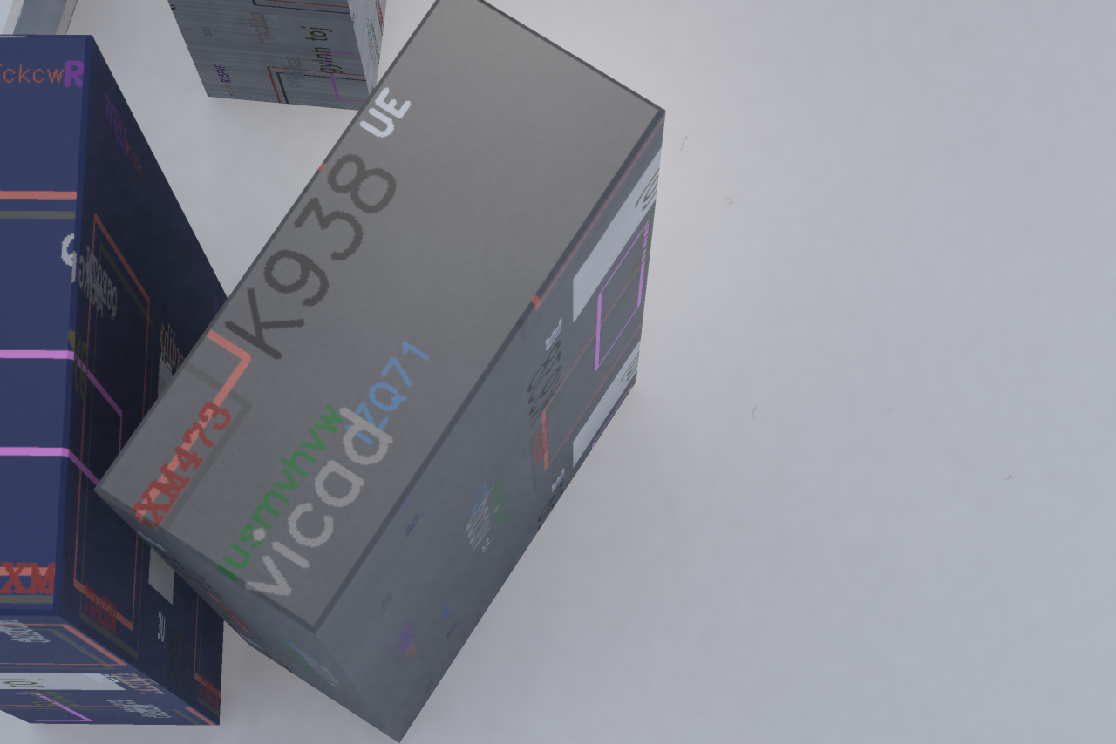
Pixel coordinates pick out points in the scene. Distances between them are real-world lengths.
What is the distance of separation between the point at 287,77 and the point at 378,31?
0.083 feet

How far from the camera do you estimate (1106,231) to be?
54.4 centimetres

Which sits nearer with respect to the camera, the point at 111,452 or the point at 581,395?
the point at 111,452

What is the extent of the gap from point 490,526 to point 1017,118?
0.17 metres

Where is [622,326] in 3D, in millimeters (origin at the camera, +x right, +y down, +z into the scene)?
(12, -9, 463)

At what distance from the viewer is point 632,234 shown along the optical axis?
0.41m

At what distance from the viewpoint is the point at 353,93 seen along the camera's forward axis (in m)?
0.54

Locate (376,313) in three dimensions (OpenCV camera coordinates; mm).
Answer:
(-26, -8, 358)

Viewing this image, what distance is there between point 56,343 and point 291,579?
5.2cm

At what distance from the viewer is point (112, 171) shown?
1.297 feet

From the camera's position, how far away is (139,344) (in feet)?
1.38

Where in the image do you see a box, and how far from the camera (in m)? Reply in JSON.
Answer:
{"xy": [409, 364], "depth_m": 0.357}

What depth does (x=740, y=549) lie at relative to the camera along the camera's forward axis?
52.8 cm

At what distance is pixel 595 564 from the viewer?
52.8 centimetres

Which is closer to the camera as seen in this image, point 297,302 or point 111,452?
point 297,302

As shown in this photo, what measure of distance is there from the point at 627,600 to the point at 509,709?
0.111 feet

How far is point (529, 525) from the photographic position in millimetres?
509
